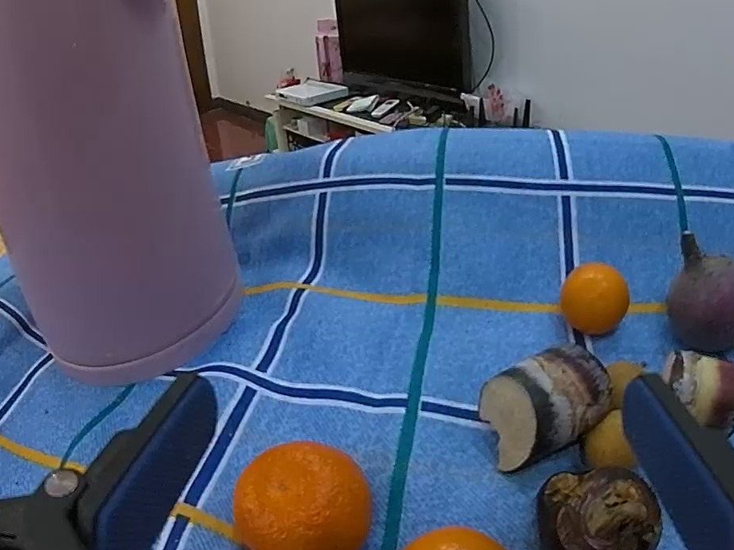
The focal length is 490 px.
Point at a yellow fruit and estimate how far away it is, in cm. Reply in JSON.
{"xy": [593, 293], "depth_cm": 23.1}
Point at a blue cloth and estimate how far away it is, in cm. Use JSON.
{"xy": [406, 264], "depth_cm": 28.6}
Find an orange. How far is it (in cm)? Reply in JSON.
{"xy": [300, 502], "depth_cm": 13.2}
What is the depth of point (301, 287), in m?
0.281
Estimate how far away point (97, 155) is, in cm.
18.0
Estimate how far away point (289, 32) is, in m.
2.687
